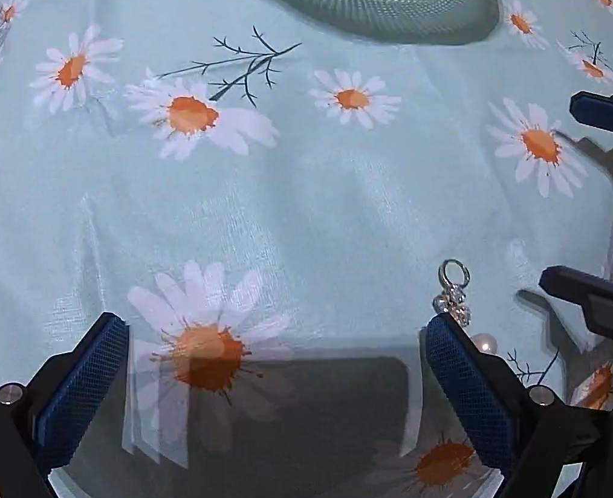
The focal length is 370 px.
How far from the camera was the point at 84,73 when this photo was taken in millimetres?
144

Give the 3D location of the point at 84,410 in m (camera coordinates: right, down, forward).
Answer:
(-0.056, 0.044, 0.078)

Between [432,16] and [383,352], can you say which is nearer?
[383,352]

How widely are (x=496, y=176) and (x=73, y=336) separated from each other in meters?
0.184

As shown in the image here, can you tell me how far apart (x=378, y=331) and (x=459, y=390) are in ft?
0.130

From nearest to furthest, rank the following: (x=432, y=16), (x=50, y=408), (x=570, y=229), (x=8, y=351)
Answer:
(x=50, y=408)
(x=8, y=351)
(x=570, y=229)
(x=432, y=16)

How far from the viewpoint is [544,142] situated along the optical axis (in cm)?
16.4

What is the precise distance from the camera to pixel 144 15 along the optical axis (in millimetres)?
159

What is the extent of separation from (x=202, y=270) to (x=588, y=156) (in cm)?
21.4

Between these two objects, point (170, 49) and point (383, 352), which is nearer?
point (383, 352)

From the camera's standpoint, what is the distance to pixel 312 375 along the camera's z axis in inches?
4.74

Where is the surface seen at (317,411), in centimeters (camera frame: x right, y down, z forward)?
(0.4, 5.5, 11.8)

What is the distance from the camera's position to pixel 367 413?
0.393ft

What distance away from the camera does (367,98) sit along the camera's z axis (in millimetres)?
160

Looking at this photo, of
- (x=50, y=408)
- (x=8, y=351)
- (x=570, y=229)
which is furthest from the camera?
(x=570, y=229)

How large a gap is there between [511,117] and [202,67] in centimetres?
16.0

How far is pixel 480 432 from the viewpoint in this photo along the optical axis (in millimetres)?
78

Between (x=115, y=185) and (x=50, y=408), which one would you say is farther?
(x=115, y=185)

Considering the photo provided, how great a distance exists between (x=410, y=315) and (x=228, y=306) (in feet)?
0.210

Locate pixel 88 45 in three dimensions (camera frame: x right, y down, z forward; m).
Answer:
(-0.113, -0.106, 0.149)

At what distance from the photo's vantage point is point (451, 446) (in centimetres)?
12.1

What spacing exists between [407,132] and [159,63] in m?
0.121

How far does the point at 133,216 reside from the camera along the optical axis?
12.6cm
